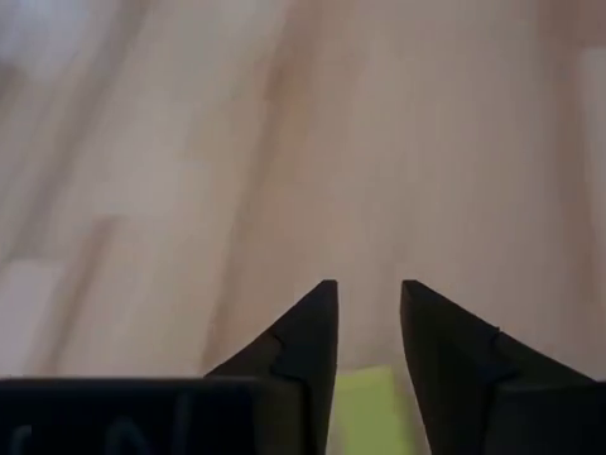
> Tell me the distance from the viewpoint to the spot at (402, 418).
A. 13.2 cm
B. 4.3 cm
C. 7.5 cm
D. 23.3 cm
A
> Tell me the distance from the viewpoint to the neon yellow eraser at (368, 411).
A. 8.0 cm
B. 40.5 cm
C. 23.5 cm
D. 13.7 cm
D
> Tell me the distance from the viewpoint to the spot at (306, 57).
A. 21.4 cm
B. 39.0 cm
A
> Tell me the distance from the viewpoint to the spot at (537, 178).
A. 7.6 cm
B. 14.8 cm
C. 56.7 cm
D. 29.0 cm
B
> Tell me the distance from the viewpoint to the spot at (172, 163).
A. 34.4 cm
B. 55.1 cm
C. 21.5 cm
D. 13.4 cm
C
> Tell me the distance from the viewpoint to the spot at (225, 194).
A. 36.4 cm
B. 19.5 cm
B
